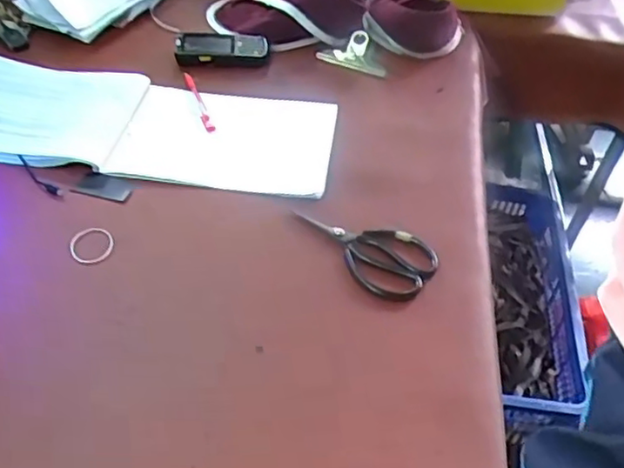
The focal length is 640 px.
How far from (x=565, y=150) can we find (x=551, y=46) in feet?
3.261

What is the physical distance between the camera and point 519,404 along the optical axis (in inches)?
45.05

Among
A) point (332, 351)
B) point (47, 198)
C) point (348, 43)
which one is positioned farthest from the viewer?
point (348, 43)

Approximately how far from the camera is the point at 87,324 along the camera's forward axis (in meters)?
0.678

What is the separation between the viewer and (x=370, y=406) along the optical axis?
0.626m

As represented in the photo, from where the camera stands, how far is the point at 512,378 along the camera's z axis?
1.239 m

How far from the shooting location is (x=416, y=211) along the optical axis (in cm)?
81.3

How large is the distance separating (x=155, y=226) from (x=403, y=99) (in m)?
0.467

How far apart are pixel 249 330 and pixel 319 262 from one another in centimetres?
12.5

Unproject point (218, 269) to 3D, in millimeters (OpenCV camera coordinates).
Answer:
(-108, 41, 740)

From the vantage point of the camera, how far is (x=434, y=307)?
0.710m

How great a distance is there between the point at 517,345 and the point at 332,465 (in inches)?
32.99

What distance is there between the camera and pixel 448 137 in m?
0.969

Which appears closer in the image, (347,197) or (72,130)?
(347,197)

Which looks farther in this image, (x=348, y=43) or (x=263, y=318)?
(x=348, y=43)

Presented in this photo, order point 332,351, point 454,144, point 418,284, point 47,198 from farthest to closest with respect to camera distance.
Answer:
point 454,144 → point 47,198 → point 418,284 → point 332,351

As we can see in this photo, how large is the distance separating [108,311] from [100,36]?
26.15 inches

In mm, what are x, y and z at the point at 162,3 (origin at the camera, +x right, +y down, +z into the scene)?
(-311, -480, 1326)

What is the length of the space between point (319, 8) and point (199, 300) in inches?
25.89

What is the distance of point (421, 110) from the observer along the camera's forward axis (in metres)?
1.003

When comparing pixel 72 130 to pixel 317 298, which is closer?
pixel 317 298

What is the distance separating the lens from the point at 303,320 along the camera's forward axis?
69.4cm

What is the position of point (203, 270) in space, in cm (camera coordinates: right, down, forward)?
(-12.6, 4.3, 74.0)
